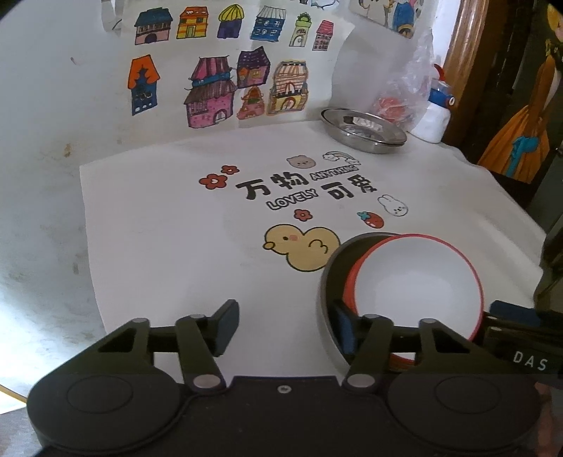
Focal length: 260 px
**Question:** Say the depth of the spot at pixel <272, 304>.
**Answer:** 19.4 centimeters

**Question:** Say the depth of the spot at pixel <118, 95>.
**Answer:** 24.8 centimeters

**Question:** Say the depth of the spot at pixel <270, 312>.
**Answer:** 18.9 centimeters

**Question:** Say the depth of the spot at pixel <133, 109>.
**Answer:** 27.6 centimeters

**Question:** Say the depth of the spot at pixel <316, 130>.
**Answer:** 44.0 centimeters

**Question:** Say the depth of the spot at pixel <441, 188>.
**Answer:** 38.1 centimeters

